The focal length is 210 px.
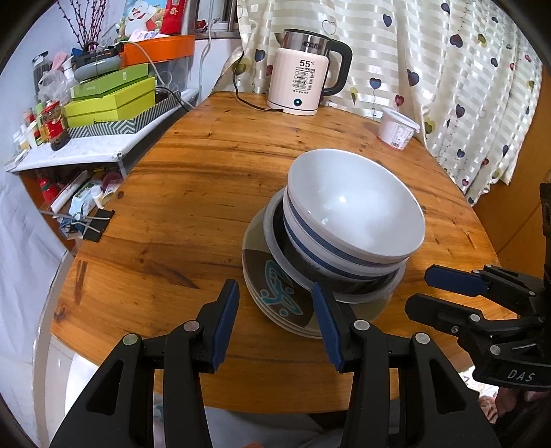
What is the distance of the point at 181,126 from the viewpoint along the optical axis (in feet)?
1.245

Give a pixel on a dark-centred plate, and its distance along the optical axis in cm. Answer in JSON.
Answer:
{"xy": [276, 234], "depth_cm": 15.4}

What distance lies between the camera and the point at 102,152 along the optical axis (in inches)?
12.07

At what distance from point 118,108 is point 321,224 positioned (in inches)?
19.37

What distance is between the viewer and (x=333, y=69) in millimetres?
481

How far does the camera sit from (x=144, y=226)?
215 millimetres

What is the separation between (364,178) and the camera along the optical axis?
0.178 meters

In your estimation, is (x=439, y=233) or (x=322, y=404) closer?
(x=322, y=404)

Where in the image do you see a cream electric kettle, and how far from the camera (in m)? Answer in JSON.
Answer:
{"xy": [305, 86], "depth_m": 0.438}

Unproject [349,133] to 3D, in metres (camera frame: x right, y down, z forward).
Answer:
(0.192, -0.247, 0.474)

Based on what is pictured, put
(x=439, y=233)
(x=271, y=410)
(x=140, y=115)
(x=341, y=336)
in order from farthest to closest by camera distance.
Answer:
(x=140, y=115)
(x=439, y=233)
(x=271, y=410)
(x=341, y=336)

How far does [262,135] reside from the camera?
383mm

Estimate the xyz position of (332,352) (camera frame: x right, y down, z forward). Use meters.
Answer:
(0.024, 0.049, 0.073)

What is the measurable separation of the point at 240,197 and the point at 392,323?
233 mm

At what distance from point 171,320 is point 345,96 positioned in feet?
2.524

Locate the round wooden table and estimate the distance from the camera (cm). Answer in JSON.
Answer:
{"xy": [193, 179], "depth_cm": 27.6}

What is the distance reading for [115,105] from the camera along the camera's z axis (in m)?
0.299

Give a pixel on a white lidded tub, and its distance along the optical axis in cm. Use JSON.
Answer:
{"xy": [396, 128], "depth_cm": 43.4}

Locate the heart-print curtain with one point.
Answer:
[465,69]

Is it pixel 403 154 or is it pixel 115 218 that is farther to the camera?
pixel 403 154

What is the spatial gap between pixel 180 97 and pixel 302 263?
0.612m

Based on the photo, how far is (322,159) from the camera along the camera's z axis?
0.559 feet
